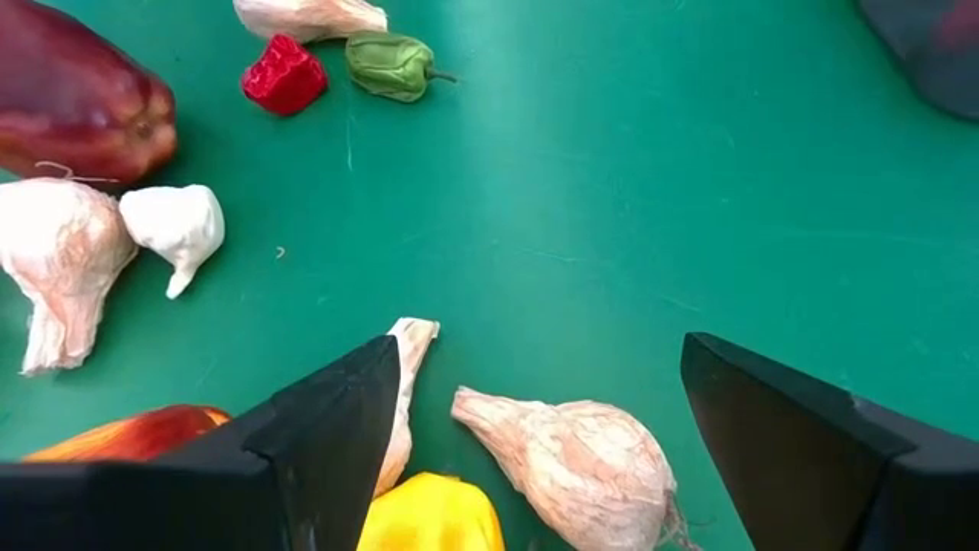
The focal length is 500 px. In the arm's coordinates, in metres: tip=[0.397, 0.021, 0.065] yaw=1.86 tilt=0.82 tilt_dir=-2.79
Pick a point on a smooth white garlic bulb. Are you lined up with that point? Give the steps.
Smooth white garlic bulb: at (172, 215)
Where the gripper would land if lowered straight down: (534, 407)
Offset right in the image ≈ -0.131 m
Offset up in the image ≈ 0.069 m
Image right, in the arm's axes = (cos(yaw), sin(yaw)) = (cos(1.86), sin(1.86)) = (-0.285, 0.958)
Image up, in the arm's axes = (-sin(yaw), cos(yaw)) = (-0.958, -0.285)
Move = offset right · image right + offset up · image up = -0.131 · (-0.285, 0.958) + 0.069 · (-0.958, -0.285) = (-0.029, -0.145) m
Goal = tip + move = (0.397, 0.021) + (-0.029, -0.145) = (0.368, -0.124) m
Distance to move = √((-0.029)² + (-0.145)²) = 0.148 m
Lined up (within 0.02 m)? 0.148 ≥ 0.02, so no
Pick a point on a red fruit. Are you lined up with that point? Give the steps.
Red fruit: at (283, 83)
Where the gripper would land if lowered straight down: (534, 407)
Offset right in the image ≈ -0.103 m
Offset up in the image ≈ 0.137 m
Image right, in the arm's axes = (cos(yaw), sin(yaw)) = (cos(1.86), sin(1.86)) = (-0.285, 0.958)
Image up, in the arm's axes = (-sin(yaw), cos(yaw)) = (-0.958, -0.285)
Move = offset right · image right + offset up · image up = -0.103 · (-0.285, 0.958) + 0.137 · (-0.958, -0.285) = (-0.102, -0.138) m
Goal = tip + move = (0.397, 0.021) + (-0.102, -0.138) = (0.295, -0.117) m
Distance to move = √((-0.102)² + (-0.138)²) = 0.172 m
Lined up (within 0.02 m)? 0.172 ≥ 0.02, so no
